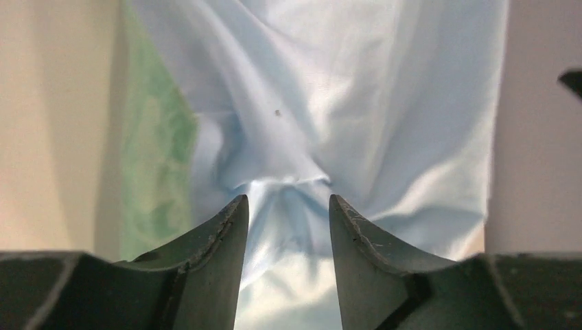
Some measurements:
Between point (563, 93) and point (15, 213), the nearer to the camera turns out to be point (15, 213).
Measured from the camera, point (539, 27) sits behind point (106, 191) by 36.0 centimetres.
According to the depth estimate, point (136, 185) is 24.0 centimetres from the camera.
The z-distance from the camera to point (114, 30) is 25.6 centimetres.
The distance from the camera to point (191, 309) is 6.4 centimetres.
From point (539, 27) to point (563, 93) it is 14.8 centimetres.
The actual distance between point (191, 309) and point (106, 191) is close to 23.2 centimetres.
